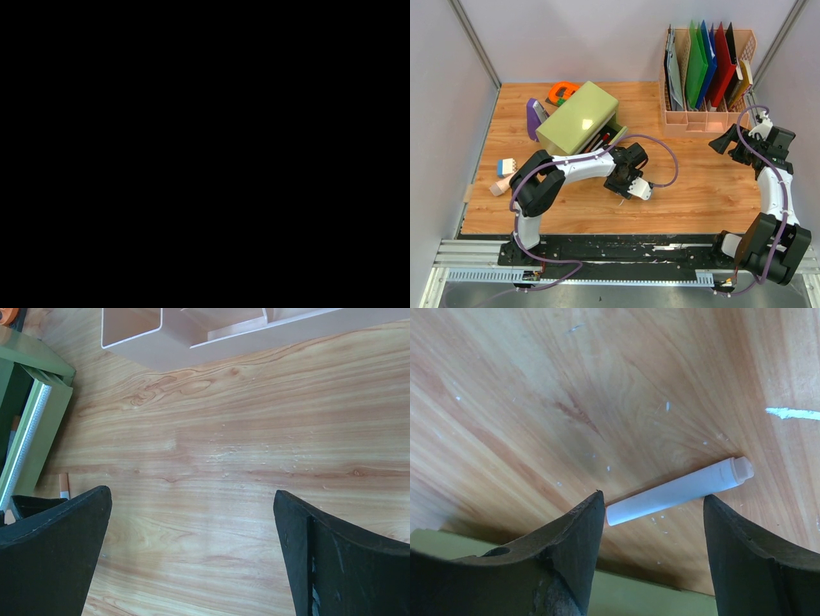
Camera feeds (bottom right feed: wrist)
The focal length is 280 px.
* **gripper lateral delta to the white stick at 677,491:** Right by 0.013 m
